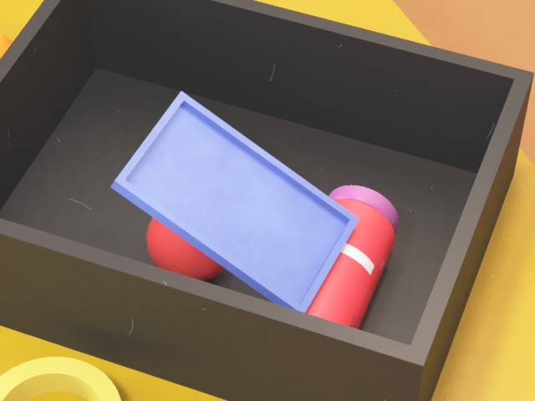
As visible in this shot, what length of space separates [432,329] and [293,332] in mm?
94

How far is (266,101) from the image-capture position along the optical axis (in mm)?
1242

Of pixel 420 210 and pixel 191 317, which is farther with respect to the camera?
pixel 420 210

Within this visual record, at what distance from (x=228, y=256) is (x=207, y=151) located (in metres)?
0.089

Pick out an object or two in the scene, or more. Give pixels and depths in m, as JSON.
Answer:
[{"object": "tray", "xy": [236, 204], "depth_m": 1.046}]

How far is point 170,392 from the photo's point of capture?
1.066 m

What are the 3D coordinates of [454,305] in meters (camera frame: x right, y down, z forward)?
(0.135, 0.076, 1.026)

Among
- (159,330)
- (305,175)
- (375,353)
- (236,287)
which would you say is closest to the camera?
(375,353)

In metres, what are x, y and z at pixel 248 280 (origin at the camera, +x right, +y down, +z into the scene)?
(-0.013, 0.057, 1.018)

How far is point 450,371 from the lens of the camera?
3.541ft

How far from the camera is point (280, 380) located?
3.327 feet

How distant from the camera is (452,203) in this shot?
3.893ft

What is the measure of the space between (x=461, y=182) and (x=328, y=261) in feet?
0.672

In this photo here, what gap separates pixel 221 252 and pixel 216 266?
84mm

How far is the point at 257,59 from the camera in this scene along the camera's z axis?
120.8cm

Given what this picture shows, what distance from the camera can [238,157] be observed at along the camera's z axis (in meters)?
1.066

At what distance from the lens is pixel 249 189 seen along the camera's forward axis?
1.057 metres

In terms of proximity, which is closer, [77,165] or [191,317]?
[191,317]
